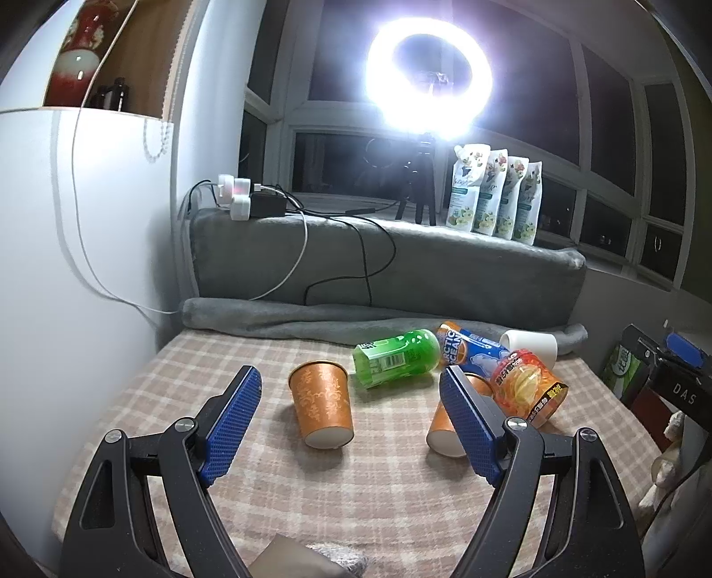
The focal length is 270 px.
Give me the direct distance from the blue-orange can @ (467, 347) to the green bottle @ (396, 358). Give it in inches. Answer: Roughly 4.7in
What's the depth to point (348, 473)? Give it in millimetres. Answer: Roughly 236mm
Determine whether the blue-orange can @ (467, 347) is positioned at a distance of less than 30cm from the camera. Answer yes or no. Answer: No
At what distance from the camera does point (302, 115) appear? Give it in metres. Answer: Roughly 0.993m
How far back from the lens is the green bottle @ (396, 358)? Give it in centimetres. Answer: Roughly 35.6cm
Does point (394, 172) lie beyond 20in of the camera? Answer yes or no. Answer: Yes
